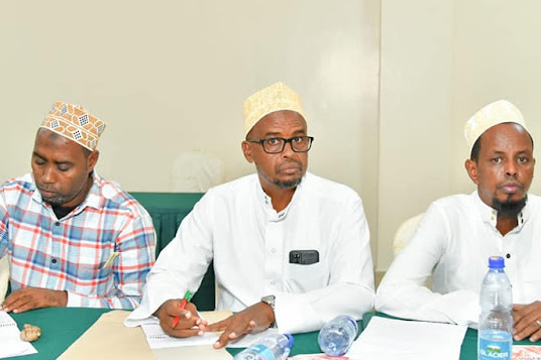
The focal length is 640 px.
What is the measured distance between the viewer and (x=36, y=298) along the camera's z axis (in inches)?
86.5

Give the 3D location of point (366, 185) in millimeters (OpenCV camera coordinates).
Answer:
(863, 45, 5745)

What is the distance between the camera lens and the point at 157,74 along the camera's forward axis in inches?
227

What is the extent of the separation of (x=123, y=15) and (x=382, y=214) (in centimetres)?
285

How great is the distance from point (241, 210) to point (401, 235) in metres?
0.77

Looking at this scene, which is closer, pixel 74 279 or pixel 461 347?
pixel 461 347

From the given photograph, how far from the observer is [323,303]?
6.71 ft

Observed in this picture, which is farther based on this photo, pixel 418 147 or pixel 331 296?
pixel 418 147

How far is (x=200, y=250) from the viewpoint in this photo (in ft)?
8.34

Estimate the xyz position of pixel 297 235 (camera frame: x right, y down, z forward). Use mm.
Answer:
(104, 216, 2510)

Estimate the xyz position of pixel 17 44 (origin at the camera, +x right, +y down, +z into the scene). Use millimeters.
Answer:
(-2278, -1219, 5831)

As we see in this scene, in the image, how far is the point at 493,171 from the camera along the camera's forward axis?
235 cm

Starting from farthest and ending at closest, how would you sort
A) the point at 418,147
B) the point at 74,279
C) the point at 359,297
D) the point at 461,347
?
the point at 418,147, the point at 74,279, the point at 359,297, the point at 461,347

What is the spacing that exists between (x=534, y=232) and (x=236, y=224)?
1.14 metres

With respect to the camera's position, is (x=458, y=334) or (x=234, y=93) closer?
(x=458, y=334)

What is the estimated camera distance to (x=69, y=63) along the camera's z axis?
5.80 meters

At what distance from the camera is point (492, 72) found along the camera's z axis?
537 cm

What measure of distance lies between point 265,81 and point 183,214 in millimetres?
2241

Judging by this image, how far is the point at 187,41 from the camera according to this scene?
18.7 feet

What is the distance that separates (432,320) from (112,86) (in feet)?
14.4

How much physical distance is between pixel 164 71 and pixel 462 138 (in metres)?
2.67

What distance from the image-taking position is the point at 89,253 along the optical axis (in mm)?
2578

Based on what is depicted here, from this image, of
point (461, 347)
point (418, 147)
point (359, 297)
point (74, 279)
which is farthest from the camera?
point (418, 147)
